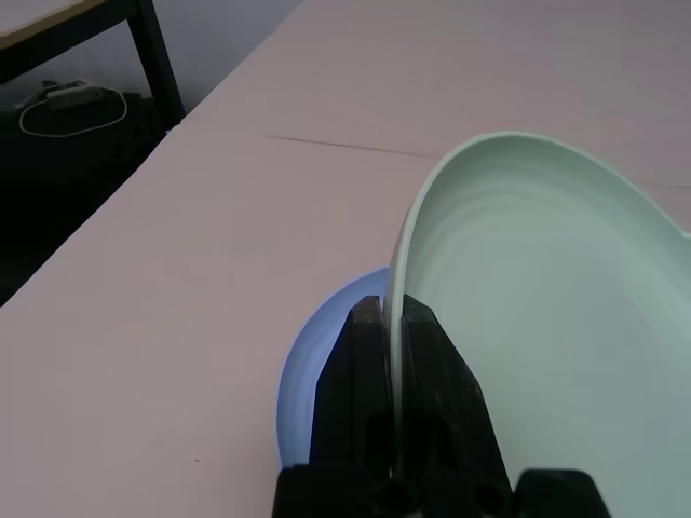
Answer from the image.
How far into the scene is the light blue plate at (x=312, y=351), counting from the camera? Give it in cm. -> 23.6 centimetres.
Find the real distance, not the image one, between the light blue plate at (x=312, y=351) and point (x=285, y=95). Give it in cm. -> 35.0 centimetres.
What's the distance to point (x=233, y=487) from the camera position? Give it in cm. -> 20.4 centimetres.
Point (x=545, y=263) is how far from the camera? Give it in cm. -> 16.6 centimetres.
